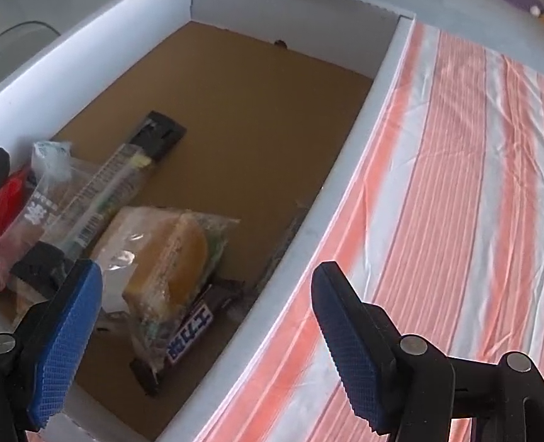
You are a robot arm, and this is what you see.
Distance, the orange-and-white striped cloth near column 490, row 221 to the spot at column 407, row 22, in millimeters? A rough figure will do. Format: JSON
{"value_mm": 221}
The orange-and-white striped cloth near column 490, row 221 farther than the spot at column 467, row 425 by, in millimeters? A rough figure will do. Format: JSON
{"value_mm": 99}
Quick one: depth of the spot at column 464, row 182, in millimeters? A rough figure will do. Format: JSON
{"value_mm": 375}
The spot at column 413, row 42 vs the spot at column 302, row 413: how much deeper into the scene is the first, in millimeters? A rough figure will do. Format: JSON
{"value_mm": 242}
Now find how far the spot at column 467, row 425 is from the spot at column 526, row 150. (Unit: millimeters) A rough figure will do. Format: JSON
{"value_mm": 329}
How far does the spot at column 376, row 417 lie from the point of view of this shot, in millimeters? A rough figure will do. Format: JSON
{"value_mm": 76}
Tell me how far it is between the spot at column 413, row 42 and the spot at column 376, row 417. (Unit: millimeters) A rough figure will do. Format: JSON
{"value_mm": 550}
